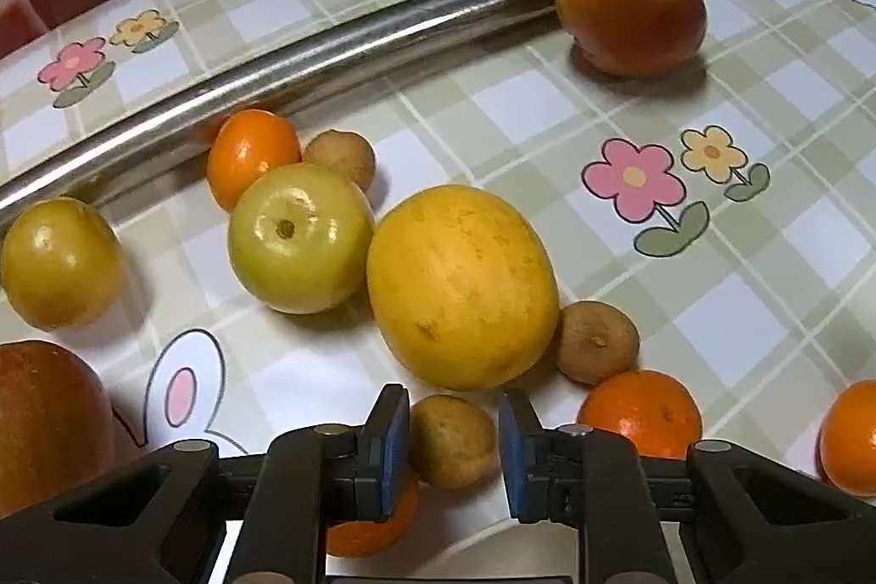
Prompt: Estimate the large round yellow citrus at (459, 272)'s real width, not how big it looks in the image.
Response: That'd be about 5.0 cm.

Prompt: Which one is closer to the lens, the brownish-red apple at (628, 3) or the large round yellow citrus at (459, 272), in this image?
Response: Looks like the large round yellow citrus.

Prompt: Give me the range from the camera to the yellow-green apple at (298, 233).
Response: It's 18.2 cm away.

